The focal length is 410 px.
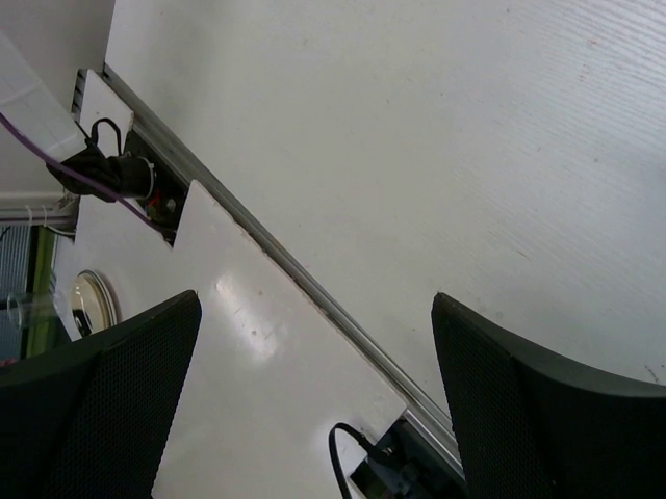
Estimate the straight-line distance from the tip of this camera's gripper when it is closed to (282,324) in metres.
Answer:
0.342

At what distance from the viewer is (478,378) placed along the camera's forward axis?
102 mm

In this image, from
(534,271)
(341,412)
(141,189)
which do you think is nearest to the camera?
(534,271)

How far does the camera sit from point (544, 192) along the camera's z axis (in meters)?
0.296

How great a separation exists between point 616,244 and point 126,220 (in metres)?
0.711

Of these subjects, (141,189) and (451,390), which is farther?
(141,189)

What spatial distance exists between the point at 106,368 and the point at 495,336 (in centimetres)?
9.1

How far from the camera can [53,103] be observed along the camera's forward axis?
45.9 cm

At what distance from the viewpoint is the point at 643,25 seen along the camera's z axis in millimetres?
251

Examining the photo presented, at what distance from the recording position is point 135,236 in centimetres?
69.5

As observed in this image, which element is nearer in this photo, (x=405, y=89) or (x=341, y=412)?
(x=405, y=89)

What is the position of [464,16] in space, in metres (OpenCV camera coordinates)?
(0.103, -0.189, 0.318)

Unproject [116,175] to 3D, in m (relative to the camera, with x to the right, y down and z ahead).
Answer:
(-0.304, -0.113, 0.565)

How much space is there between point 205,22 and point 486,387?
578 millimetres

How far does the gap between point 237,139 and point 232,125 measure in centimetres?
2.1

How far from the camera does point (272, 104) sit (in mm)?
461

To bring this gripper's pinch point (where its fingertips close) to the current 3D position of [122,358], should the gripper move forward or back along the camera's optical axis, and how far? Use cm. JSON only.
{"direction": "back", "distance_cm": 5.5}

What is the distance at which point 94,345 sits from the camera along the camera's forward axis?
0.093 m

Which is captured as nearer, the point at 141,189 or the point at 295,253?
the point at 295,253

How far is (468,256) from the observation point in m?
0.337

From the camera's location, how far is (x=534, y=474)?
0.074 m

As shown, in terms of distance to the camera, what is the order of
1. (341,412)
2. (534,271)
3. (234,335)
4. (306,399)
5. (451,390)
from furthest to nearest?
1. (234,335)
2. (306,399)
3. (341,412)
4. (534,271)
5. (451,390)

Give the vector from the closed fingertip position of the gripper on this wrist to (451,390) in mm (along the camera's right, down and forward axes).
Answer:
(42, 25, -25)

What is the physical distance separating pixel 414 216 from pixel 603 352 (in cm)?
17.6

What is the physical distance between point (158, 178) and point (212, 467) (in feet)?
1.463

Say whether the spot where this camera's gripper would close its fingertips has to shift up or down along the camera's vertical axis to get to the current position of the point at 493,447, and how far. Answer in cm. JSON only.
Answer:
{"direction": "down", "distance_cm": 2.7}

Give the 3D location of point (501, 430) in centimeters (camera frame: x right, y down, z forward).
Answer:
(3.7, 3.8, 8.8)
